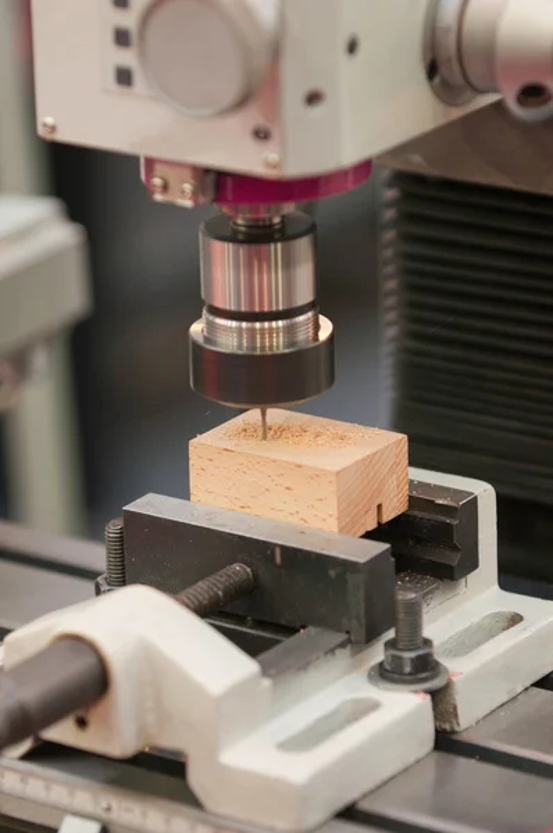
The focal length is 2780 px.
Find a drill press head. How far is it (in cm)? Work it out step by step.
Position in the image: (263, 295)
Edges: (252, 406), (277, 183)
Apparent span = √((277 − 252)² + (406 − 183)²) = 224 px
Real span ≈ 8.2 cm
Distance from the camera = focal length × real span / apparent span = 2780 × 8.2 / 224 = 101.8 cm
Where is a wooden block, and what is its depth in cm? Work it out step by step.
Position in the image: (302, 472)
Edges: (191, 458), (407, 481)
Apparent span = √((407 − 191)² + (481 − 458)²) = 217 px
Real span ≈ 8.4 cm
Distance from the camera = focal length × real span / apparent span = 2780 × 8.4 / 217 = 107.6 cm
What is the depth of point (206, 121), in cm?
95.3
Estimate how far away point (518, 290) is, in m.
1.198
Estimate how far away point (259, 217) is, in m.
1.002
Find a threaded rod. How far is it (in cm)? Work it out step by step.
Position in the image: (218, 590)
Edges: (184, 606), (252, 574)
Apparent span = √((252 − 184)² + (606 − 574)²) = 75 px
Real span ≈ 2.8 cm
Distance from the camera = focal length × real span / apparent span = 2780 × 2.8 / 75 = 103.8 cm
